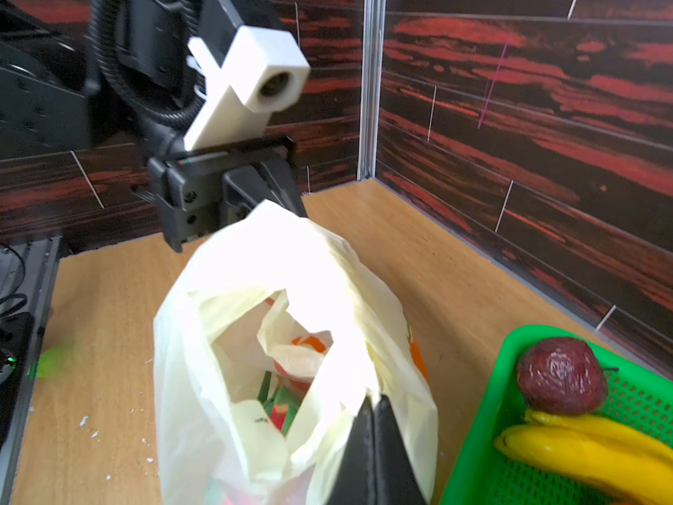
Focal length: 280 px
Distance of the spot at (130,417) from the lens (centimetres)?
About 36.4 cm.
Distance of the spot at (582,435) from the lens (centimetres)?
About 22.1 cm.
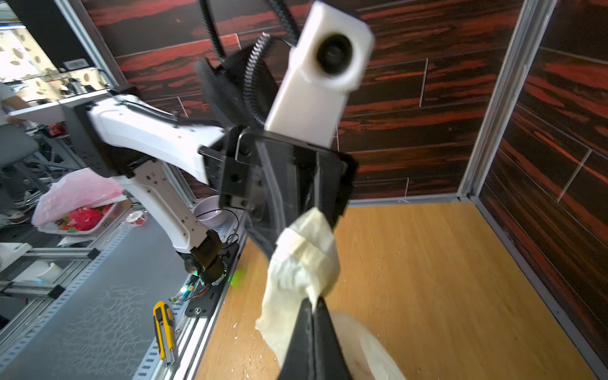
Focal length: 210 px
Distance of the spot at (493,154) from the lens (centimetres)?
About 60.4 cm.
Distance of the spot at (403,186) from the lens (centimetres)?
About 74.2 cm.
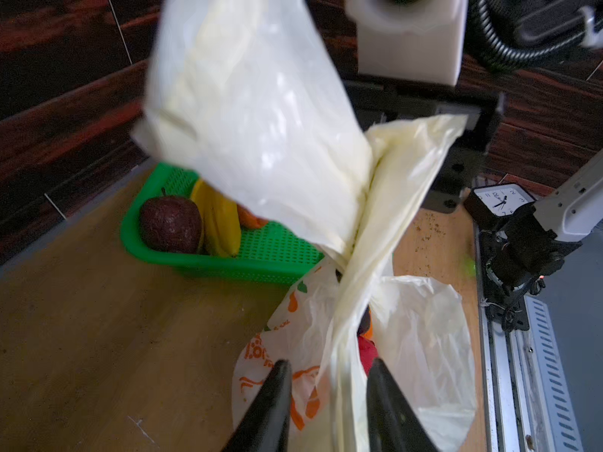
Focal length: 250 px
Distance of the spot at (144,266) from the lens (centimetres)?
About 42.7 cm.
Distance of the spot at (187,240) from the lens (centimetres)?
About 35.4 cm.
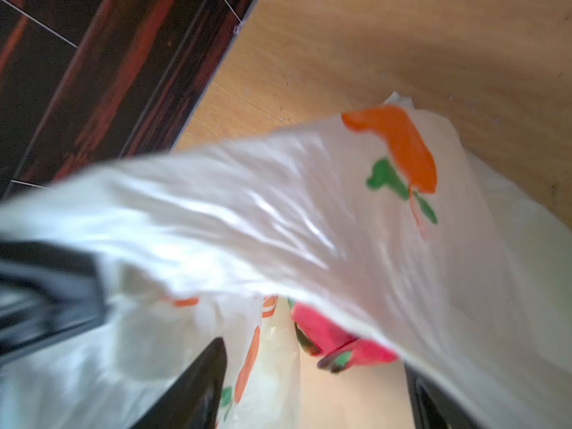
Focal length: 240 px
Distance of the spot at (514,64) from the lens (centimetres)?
About 22.3 cm.
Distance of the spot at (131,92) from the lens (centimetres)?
About 47.7 cm.
